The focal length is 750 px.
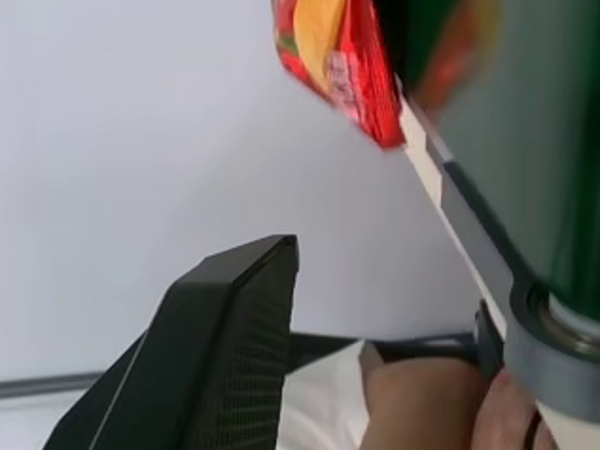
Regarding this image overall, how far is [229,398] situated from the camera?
7.6 cm

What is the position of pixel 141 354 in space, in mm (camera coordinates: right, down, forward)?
(-15, 12, 74)

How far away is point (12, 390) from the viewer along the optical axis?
3.088ft

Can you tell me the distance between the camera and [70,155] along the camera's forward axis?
834 mm

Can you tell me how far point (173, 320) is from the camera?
78 mm

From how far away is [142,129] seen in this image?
0.818 meters

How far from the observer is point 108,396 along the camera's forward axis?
0.236 ft

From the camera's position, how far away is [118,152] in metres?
0.830

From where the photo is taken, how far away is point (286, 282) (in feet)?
0.334

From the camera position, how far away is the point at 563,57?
4.00 inches
